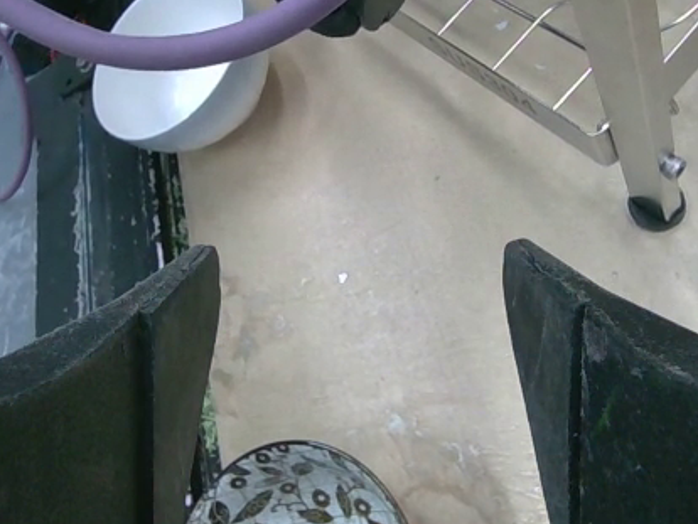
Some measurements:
how far left or right do the fingers have to go to be in line with the small grey-patterned bowl at pixel (295, 509)
(in m)
0.029 m left.
